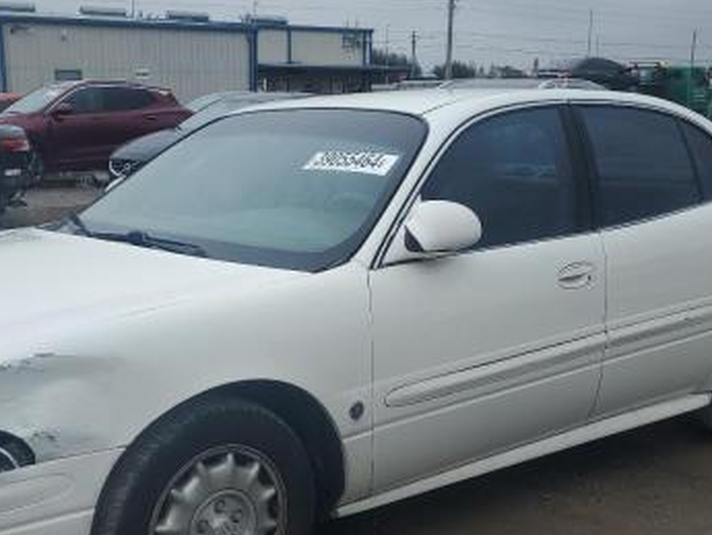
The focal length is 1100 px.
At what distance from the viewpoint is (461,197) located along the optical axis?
3831 millimetres

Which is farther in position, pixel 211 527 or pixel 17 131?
pixel 17 131

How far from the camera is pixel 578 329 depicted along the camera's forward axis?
4046mm

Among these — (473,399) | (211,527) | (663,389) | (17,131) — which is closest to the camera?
(211,527)

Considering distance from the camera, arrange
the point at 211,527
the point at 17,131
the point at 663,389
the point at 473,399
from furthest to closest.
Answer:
the point at 17,131 > the point at 663,389 > the point at 473,399 > the point at 211,527

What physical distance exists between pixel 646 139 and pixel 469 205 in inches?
45.8

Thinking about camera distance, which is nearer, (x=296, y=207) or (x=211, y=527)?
(x=211, y=527)

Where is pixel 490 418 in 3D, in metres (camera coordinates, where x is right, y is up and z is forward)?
(0.46, -0.52, 3.79)

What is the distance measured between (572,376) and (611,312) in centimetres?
30

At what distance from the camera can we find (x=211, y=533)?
304 cm

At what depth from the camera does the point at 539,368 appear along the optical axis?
3.91 meters

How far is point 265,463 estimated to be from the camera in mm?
3154

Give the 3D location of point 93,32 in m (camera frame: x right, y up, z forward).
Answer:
(-8.34, 7.46, 35.11)

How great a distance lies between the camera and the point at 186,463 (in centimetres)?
295

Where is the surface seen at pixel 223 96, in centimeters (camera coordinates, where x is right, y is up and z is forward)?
(-203, 261, 1695)

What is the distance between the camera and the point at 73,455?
8.92 ft

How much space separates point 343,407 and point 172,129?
14916 millimetres

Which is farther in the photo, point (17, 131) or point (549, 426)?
point (17, 131)

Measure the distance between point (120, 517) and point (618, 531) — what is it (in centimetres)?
204

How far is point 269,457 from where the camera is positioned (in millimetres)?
3155

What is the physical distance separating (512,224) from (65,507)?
1.94 metres

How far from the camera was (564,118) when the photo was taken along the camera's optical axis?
4.33m

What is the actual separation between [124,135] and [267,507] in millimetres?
14803
